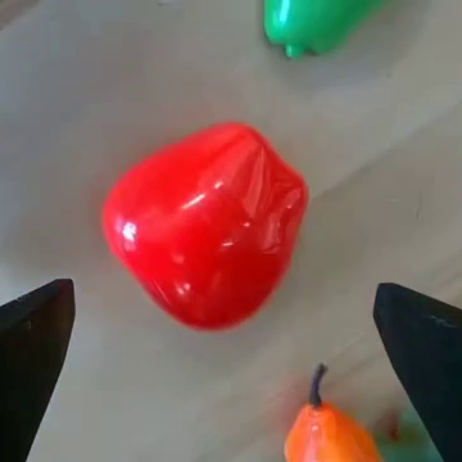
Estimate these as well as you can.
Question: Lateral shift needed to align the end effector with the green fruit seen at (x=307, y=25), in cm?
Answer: right: 2.1 cm

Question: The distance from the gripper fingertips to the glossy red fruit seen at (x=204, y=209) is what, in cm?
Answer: around 2.7 cm

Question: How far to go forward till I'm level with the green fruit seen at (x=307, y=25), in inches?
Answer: around 0.8 in

